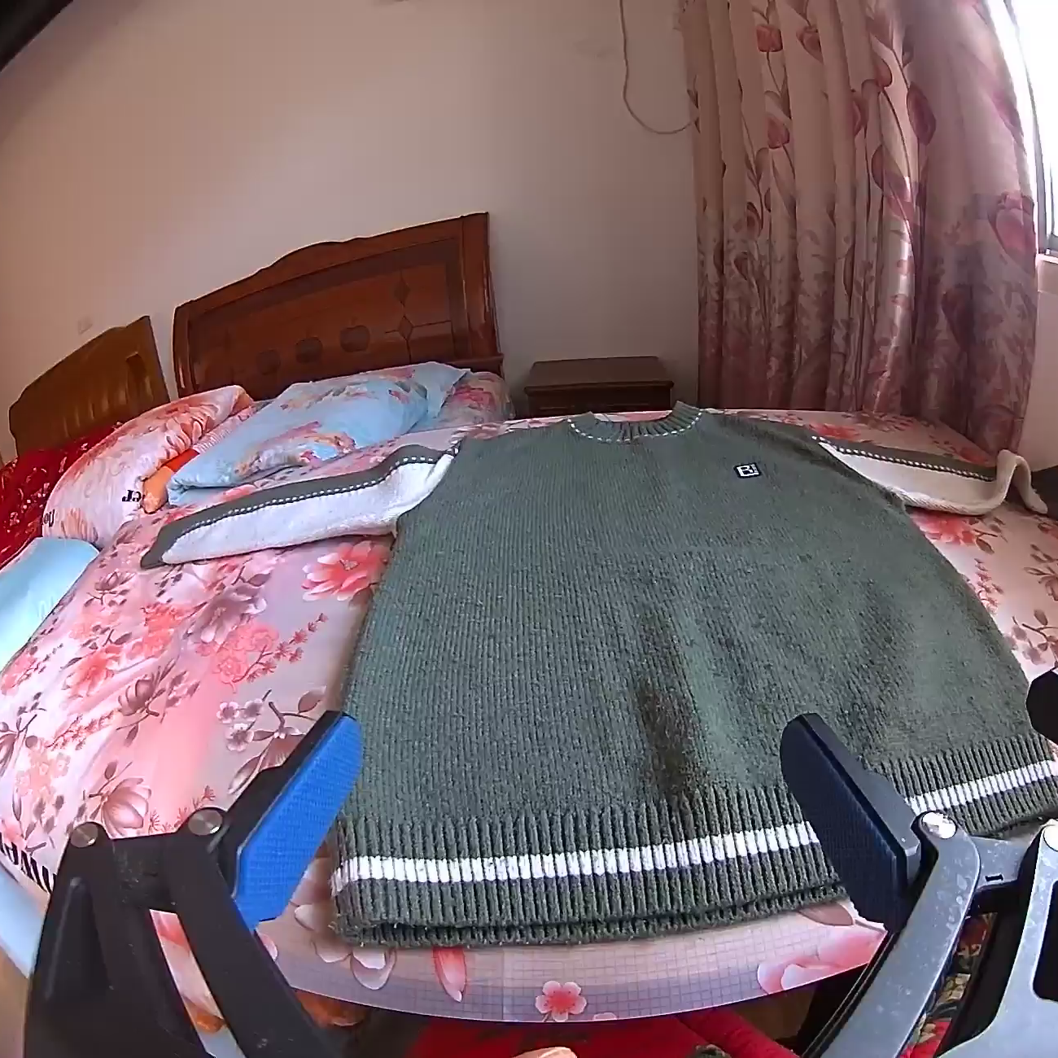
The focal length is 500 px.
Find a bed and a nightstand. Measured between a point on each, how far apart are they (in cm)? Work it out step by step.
Bed: pixel (152, 668), depth ≈ 28.9 cm
Nightstand: pixel (600, 385), depth ≈ 153.4 cm
Difference in the image plane ≈ 79.0 cm
Depth difference = 153.4 - 28.9 = 124.5 cm
Total distance = sqrt(difference in the image plane^2 + depth difference^2) = sqrt(79.0^2 + 124.5^2) = 147.4 cm
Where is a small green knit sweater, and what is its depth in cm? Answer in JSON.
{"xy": [657, 636], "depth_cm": 28.3}
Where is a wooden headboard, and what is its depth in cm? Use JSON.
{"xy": [339, 310], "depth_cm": 158.1}
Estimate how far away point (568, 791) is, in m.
0.207
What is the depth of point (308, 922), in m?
0.158
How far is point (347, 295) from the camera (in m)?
1.559
